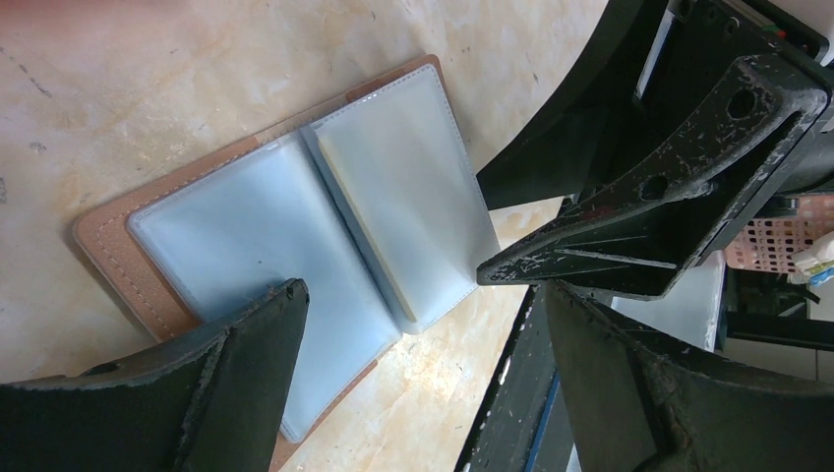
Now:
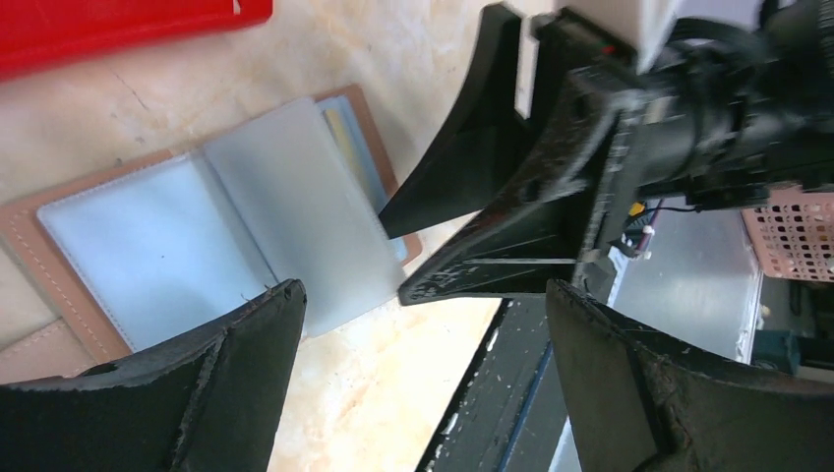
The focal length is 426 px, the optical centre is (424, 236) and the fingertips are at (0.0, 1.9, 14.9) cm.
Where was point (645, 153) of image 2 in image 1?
[798, 163]
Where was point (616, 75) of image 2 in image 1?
[800, 69]
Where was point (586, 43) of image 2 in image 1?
[756, 25]
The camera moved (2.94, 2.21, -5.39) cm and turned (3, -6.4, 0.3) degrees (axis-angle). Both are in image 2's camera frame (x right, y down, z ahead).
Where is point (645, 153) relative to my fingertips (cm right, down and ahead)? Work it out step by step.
Same point in image 1: (798, 163)
Lens distortion: small
Without the rotation = (798, 163) rotated by (-3, 6.4, -0.3) degrees = (888, 176)
Shift in x = 888 - 645 = 243 px
Pixels from centre = 888 - 424 = 464 px
Depth = (focal length * move right - pixels from centre * move ahead) / shift = (426 * 2.94 - 464 * (-5.39)) / 243 = (1252.44 - (-2500.96)) / 243 = 3753.4 / 243 = 15.4 cm
Right of the camera = (x - centre x) * depth / focal length = (645 - 424) * 15.4 / 426 = 8.0 cm
Down from the camera = (y - centre y) * depth / focal length = (153 - 236) * 15.4 / 426 = -3.0 cm
Offset = (right, down, depth) - fingertips = (8.0, -3.0, 15.4) - (0.0, 1.9, 14.9) = (8.0, -4.9, 0.5) cm
Between the fingers? no
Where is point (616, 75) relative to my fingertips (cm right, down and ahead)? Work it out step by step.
Same point in image 1: (800, 69)
Lens distortion: small
Without the rotation = (800, 69) rotated by (-3, 6.4, -0.3) degrees = (884, 75)
Shift in x = 884 - 616 = 268 px
Pixels from centre = 884 - 424 = 460 px
Depth = (focal length * move right - pixels from centre * move ahead) / shift = (426 * 2.94 - 460 * (-5.39)) / 268 = (1252.44 - (-2479.4)) / 268 = 3731.84 / 268 = 13.9 cm
Right of the camera = (x - centre x) * depth / focal length = (616 - 424) * 13.9 / 426 = 6.3 cm
Down from the camera = (y - centre y) * depth / focal length = (75 - 236) * 13.9 / 426 = -5.3 cm
Offset = (right, down, depth) - fingertips = (6.3, -5.3, 13.9) - (0.0, 1.9, 14.9) = (6.3, -7.2, -1.0) cm
Between the fingers? no
